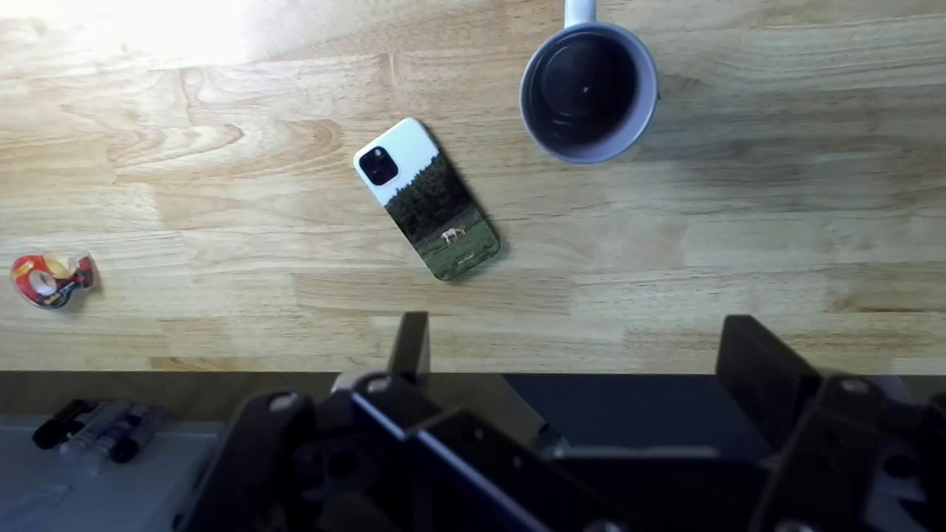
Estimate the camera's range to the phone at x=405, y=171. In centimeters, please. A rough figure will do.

49 cm

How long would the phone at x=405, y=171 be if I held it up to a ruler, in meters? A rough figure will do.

0.15 m

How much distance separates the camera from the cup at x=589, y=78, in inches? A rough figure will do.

17 in

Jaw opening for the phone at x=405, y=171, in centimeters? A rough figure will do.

7 cm

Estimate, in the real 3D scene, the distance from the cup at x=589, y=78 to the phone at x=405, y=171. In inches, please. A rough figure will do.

7 in

